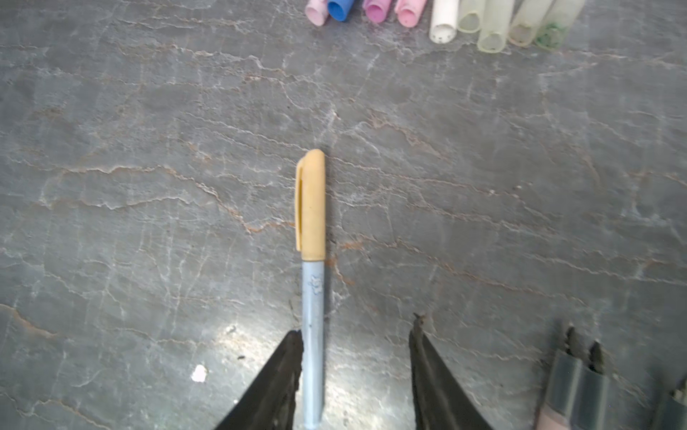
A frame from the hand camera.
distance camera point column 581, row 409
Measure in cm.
12.2 cm
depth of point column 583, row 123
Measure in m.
0.144 m
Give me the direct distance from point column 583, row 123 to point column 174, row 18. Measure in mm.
267 mm
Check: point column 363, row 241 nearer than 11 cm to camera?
no
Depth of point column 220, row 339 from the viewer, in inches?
5.5 in
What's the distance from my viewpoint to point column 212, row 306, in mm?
141 mm
